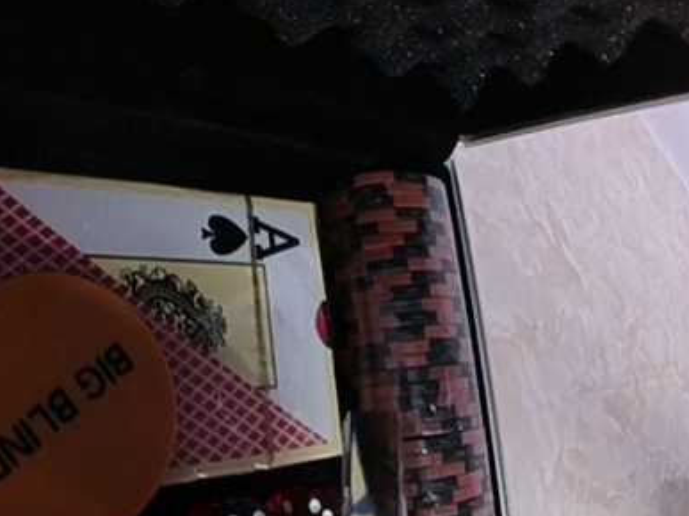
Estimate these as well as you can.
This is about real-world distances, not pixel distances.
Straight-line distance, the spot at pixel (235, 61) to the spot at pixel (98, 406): 3in.
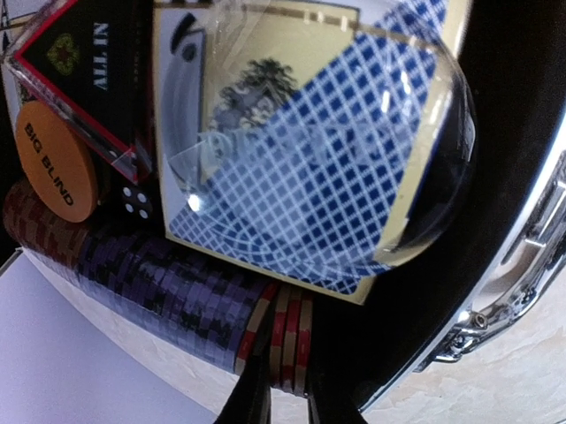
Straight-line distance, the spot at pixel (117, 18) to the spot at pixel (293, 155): 2in.
